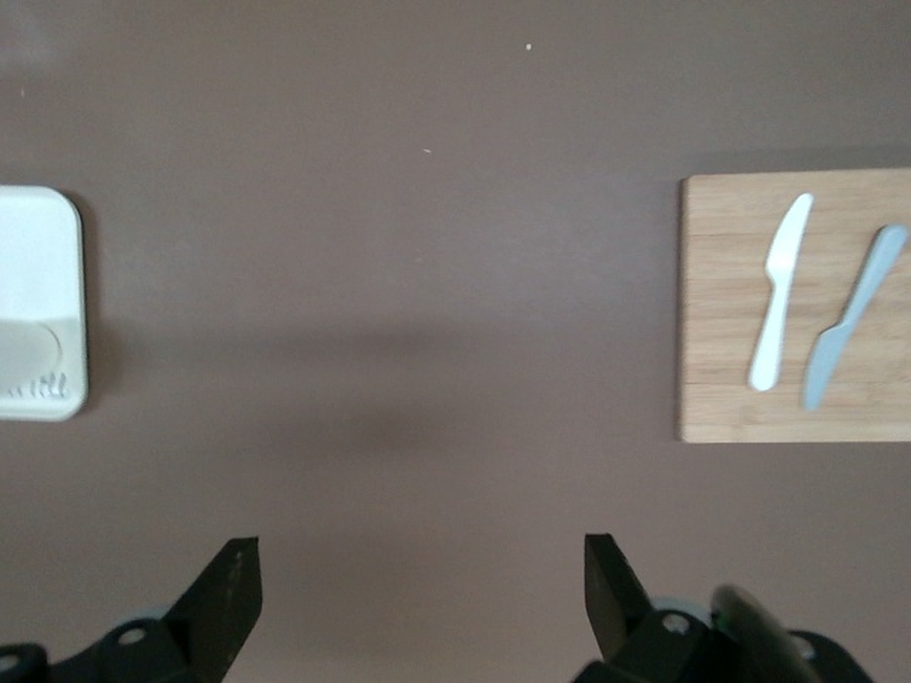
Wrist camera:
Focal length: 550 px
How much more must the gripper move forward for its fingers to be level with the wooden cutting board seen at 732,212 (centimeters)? 32.8
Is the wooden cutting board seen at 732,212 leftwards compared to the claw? No.
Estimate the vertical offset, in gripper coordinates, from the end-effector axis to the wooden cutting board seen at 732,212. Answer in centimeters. 13.7 up
